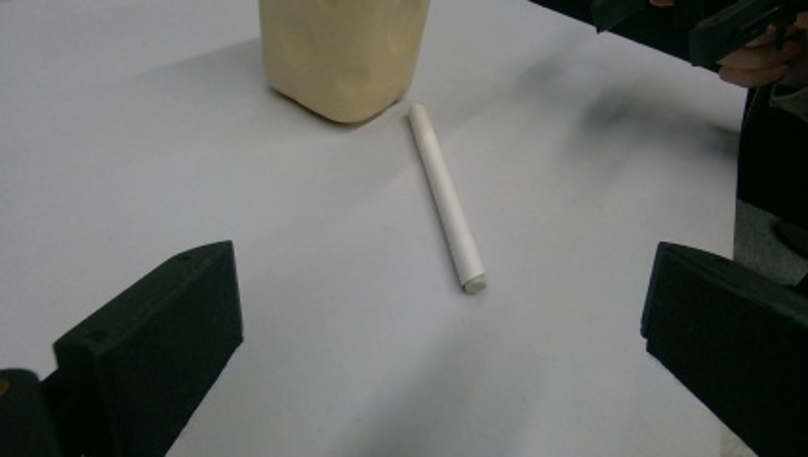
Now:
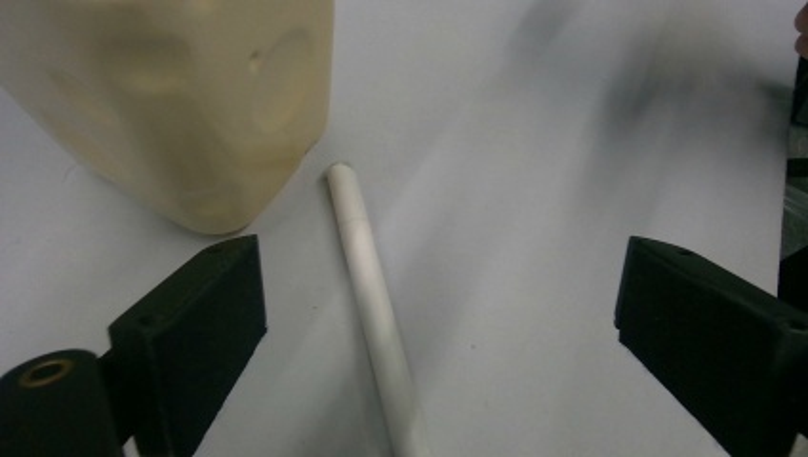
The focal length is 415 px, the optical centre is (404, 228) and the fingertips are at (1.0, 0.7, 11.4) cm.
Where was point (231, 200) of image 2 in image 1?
[361, 87]
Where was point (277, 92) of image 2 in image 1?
[401, 24]
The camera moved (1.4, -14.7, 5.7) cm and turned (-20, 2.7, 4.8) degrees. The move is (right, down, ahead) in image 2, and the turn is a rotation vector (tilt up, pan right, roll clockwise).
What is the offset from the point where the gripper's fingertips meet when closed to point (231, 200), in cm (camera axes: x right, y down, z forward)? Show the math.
Match in image 1: (361, 87)
Lens distortion: small
Corrected for the turn = (361, 87) rotated by (20, -2.7, -4.8) degrees = (308, -101)
Parallax in y = -101 - 200 = -301 px
Pixels from centre = -101 - 228 = -329 px
Depth = (focal length × move down - pixels from centre × move ahead) / parallax = (415 × (-14.7) - (-329) × 5.7) / (-301) = (-6100.5 - (-1875.3)) / (-301) = -4225.2 / (-301) = 14.0 cm
Right of the camera = (x - centre x) × depth / focal length = (231 - 404) × 14.0 / 415 = -5.8 cm
Down from the camera = (y - centre y) × depth / focal length = (200 - 228) × 14.0 / 415 = -0.9 cm
Offset = (right, down, depth) - fingertips = (-5.8, -0.9, 14.0) - (1.0, 0.7, 11.4) = (-6.8, -1.6, 2.6) cm
Between the fingers? no
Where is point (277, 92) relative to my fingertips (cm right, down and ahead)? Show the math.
Match in image 1: (401, 24)
Lens distortion: small
Corrected for the turn = (401, 24) rotated by (20, -2.7, -4.8) degrees = (348, -203)
Parallax in y = -203 - 92 = -295 px
Pixels from centre = -203 - 228 = -431 px
Depth = (focal length × move down - pixels from centre × move ahead) / parallax = (415 × (-14.7) - (-431) × 5.7) / (-295) = (-6100.5 - (-2456.7)) / (-295) = -3643.8 / (-295) = 12.4 cm
Right of the camera = (x - centre x) × depth / focal length = (277 - 404) × 12.4 / 415 = -3.8 cm
Down from the camera = (y - centre y) × depth / focal length = (92 - 228) × 12.4 / 415 = -4.1 cm
Offset = (right, down, depth) - fingertips = (-3.8, -4.1, 12.4) - (1.0, 0.7, 11.4) = (-4.8, -4.8, 1.0) cm
Between the fingers? no
